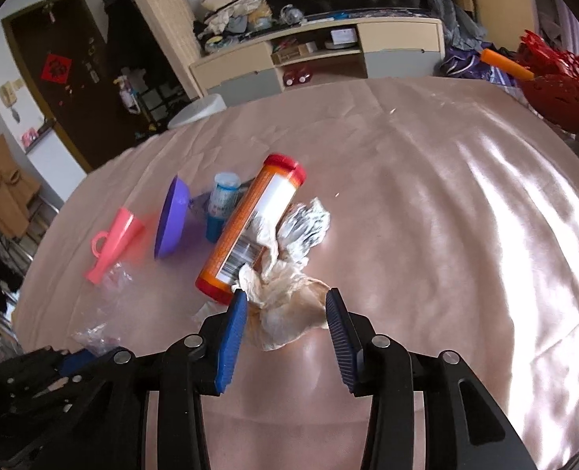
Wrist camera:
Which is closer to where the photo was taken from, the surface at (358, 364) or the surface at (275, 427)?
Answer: The surface at (358, 364).
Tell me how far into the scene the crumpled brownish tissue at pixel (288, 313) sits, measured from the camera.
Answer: 12.1 cm.
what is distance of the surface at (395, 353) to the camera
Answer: 6.7 cm.
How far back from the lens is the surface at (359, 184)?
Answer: 18.6 cm.
